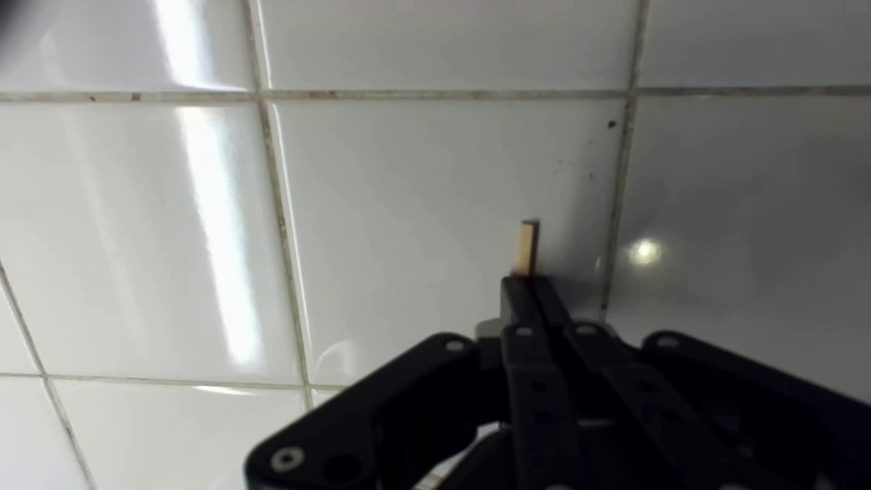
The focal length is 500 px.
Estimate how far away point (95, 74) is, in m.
0.155
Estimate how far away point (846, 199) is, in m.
0.151
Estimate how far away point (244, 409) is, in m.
0.203
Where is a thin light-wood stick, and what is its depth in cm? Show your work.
Position in the image: (526, 247)
Endpoints: (522, 276), (532, 219)
Apparent size = √((532 - 522)² + (276 - 219)²) = 58 px
Physical size ≈ 2.0 cm
Distance from the camera = focal length · physical size / apparent size = 500 · 2.0 / 58 = 17.2 cm
